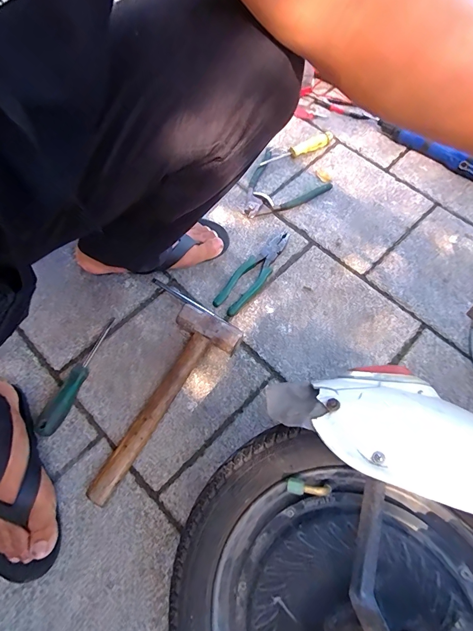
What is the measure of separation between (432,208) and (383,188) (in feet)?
0.336

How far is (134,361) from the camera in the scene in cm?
60.4

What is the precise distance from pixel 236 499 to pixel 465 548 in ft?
0.687

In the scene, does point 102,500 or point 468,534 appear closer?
point 468,534

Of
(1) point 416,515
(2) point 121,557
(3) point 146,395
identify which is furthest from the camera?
(3) point 146,395

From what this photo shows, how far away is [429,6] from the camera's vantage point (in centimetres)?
25.5

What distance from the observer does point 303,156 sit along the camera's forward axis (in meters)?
0.788

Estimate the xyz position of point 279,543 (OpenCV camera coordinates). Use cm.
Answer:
(4.1, 21.6, 34.7)

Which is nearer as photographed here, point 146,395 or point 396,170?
point 146,395

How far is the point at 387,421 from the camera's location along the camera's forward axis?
344mm

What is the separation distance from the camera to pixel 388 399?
354mm

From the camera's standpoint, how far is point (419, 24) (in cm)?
25.7

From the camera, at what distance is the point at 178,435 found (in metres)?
0.554

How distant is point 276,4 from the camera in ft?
0.811

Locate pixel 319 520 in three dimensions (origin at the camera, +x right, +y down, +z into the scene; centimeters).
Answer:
(7.7, 19.1, 34.2)

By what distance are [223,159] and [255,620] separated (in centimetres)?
42.6

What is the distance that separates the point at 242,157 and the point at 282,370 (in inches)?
13.62

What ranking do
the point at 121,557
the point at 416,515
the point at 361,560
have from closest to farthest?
the point at 361,560 → the point at 416,515 → the point at 121,557

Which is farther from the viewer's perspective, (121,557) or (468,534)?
(121,557)

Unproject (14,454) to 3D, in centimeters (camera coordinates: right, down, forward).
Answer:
(-28.9, 18.1, 47.7)

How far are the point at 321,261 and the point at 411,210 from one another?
223 millimetres

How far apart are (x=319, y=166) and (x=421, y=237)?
0.256 m

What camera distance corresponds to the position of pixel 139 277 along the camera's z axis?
66.5 cm
